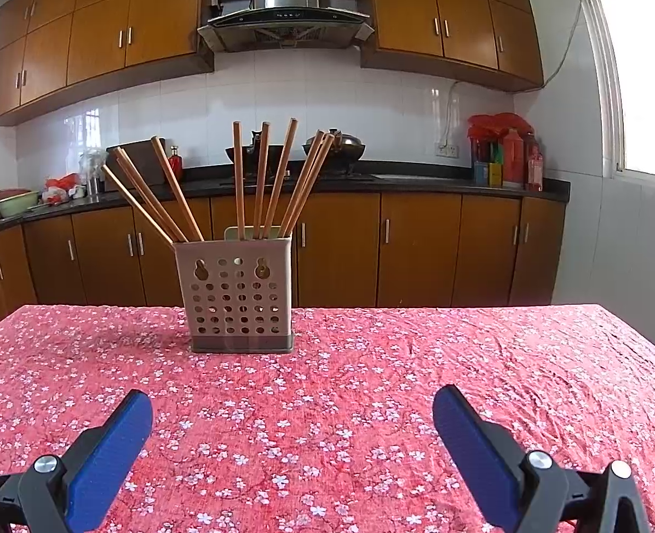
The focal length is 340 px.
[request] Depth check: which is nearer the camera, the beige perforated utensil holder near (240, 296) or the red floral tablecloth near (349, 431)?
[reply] Going with the red floral tablecloth.
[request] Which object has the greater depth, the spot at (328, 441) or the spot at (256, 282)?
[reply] It's the spot at (256, 282).
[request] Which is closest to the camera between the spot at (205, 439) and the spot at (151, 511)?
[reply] Going with the spot at (151, 511).
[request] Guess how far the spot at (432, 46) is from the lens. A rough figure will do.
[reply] Estimated at 58 inches.
